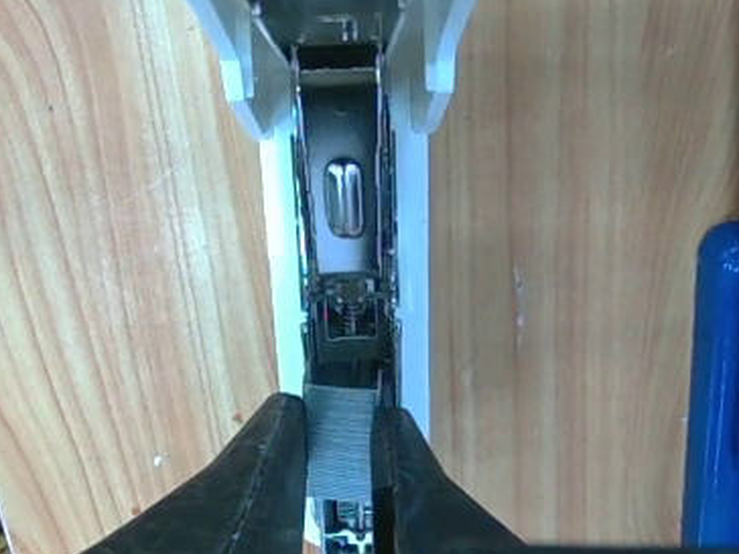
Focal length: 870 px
Question: Depth of the surface at 614,471 from the viewer?
Answer: approximately 18.8 centimeters

Question: Quick one: the surface at 737,7 or the surface at 644,404, which is farther out from the camera?
Answer: the surface at 644,404

Question: I'm wondering how far the surface at 279,297 is from the surface at 644,404.
Answer: approximately 8.3 centimeters

Question: Can you tell if the surface at 279,297 is more than 10 centimeters away from the camera?
Answer: yes

Question: Distance from camera: which is greater, the surface at 346,518 or the surface at 459,498?
Answer: the surface at 346,518

Question: Judge whether the surface at 441,153 lies more than 9 centimeters away from the camera.
Answer: yes

